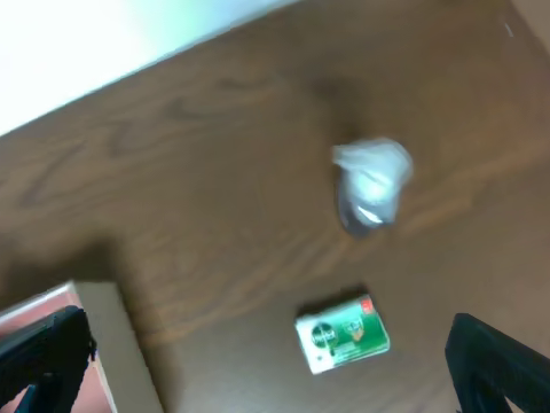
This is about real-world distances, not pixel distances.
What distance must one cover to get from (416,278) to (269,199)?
194 millimetres

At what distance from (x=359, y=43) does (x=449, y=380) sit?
1.377 feet

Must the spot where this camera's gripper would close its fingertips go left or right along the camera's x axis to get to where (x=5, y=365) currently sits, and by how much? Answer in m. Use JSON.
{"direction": "left", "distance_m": 0.046}

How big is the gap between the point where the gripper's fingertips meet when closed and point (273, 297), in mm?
349

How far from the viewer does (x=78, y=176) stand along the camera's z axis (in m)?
0.48

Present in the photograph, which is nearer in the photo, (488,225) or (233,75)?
(488,225)

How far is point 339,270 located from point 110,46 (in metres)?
0.38

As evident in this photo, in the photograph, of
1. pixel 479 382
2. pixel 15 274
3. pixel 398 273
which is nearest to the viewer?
pixel 479 382

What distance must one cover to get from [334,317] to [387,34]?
0.36 metres

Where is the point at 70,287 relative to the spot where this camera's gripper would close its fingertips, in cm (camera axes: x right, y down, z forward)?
(-20.0, 4.6, 26.7)

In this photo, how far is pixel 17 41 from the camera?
1.229 ft

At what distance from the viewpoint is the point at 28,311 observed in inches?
14.54

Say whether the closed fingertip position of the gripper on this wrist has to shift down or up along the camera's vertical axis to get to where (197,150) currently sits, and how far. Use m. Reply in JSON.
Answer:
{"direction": "up", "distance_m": 0.106}

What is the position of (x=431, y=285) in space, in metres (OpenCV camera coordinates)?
(0.178, 0.089, 0.427)

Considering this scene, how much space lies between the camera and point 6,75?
1.332ft

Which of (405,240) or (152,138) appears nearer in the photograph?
(405,240)

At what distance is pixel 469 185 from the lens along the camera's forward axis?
0.45 metres

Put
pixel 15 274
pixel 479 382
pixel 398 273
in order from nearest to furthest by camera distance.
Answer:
pixel 479 382 < pixel 398 273 < pixel 15 274

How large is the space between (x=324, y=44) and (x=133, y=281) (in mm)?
393

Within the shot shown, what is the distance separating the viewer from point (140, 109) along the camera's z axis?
0.49 m

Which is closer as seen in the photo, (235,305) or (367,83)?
(235,305)

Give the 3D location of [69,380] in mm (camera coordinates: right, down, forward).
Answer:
(-49, 41, 86)

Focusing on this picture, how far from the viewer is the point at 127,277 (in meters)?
0.45

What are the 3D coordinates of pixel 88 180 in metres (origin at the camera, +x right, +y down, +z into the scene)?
(-0.245, -0.034, 0.481)

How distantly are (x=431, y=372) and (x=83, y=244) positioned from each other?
1.443 ft

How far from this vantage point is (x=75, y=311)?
3.50 inches

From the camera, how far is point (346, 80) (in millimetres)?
482
